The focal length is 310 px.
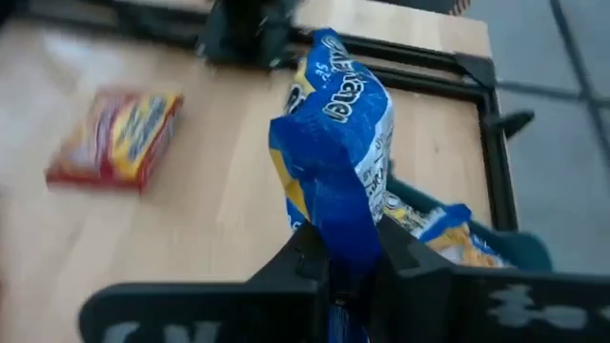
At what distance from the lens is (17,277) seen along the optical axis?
0.318 m

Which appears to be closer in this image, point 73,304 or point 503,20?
point 73,304

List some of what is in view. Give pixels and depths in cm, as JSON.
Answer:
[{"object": "teal bin", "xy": [516, 250], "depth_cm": 31.8}, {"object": "blue packet", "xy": [345, 237], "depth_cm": 7.7}]

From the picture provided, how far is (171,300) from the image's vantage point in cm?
3.4

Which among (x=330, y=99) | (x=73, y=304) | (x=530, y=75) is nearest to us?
(x=330, y=99)

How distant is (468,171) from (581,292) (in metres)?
0.435

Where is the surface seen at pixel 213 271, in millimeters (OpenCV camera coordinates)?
(-101, 108, 338)

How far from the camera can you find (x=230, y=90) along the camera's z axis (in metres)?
0.454

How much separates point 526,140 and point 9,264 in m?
1.871

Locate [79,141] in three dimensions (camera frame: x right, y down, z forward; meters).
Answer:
(-0.260, -0.036, 0.350)

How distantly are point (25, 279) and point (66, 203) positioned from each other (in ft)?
0.282

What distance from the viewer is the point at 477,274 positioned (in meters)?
0.037

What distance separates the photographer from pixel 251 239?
357 mm

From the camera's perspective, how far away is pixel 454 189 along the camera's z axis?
409 mm

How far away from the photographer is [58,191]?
0.363m

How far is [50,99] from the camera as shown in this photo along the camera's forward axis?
0.423m

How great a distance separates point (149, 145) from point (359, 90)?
1.077ft

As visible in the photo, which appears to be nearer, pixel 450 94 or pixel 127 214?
pixel 127 214
